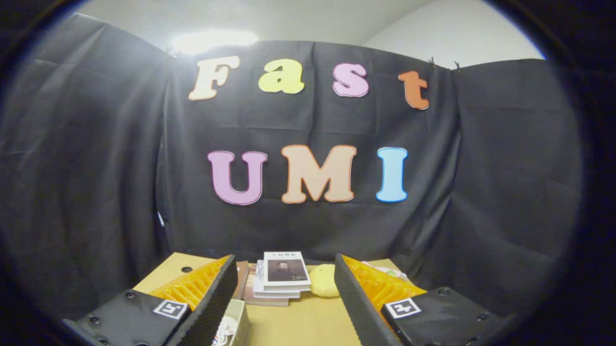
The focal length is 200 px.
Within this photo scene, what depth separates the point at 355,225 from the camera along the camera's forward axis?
0.970 metres

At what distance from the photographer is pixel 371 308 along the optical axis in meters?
0.070

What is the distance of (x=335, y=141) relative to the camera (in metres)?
0.946

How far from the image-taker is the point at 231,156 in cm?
93.7

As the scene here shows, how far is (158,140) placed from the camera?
3.034 ft

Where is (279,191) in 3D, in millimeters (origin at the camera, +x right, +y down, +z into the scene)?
(-135, 101, 953)

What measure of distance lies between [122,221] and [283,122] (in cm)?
99.3

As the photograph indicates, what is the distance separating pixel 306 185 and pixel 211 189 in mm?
481

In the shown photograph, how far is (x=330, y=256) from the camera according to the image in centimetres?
97.1

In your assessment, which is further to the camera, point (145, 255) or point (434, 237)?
point (434, 237)

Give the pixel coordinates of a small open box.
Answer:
(230, 337)

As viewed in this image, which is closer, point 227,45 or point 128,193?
point 128,193

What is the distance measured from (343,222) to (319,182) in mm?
263

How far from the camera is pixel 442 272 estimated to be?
859mm

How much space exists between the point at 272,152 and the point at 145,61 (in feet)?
3.361

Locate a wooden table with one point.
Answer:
(299, 340)

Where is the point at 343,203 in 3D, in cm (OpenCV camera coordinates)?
(17.6, 16.7, 96.6)

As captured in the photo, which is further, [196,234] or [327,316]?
[196,234]

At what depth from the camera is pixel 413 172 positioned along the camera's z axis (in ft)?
3.159
